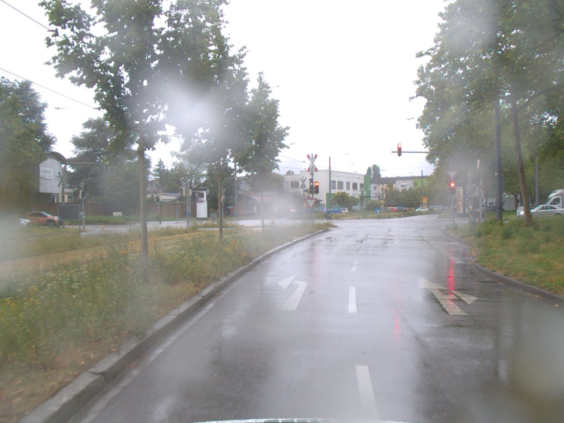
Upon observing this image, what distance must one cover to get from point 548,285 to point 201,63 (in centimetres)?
753

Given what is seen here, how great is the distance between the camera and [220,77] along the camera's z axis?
16760 mm

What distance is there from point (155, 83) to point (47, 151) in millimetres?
72585

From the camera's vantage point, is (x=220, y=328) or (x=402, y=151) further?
(x=402, y=151)

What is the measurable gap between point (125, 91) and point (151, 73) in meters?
0.55

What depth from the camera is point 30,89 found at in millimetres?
77118

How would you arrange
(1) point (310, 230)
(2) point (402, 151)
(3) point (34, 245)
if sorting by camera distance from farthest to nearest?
1. (2) point (402, 151)
2. (1) point (310, 230)
3. (3) point (34, 245)

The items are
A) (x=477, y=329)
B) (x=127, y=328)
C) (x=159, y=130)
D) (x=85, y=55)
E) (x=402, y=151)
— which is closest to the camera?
(x=127, y=328)

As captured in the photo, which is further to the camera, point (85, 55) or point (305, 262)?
point (305, 262)

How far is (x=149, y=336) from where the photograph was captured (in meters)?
6.17

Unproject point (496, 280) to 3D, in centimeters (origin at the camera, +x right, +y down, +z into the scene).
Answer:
(474, 145, 1260)

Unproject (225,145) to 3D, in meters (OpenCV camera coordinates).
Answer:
(-1.70, -1.91, 17.17)

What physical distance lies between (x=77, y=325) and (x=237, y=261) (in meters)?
8.25

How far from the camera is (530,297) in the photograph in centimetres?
999

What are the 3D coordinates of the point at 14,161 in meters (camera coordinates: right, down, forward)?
(-10.29, -1.85, 21.83)

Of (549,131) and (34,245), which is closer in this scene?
(34,245)

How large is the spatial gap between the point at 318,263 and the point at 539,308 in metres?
28.4

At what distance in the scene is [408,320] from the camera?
7.89m

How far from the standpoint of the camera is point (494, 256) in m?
15.7

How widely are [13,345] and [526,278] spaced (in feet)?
32.3

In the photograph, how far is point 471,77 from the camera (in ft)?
87.5

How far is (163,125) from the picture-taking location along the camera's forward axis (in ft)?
34.4

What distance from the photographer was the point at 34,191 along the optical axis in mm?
78921
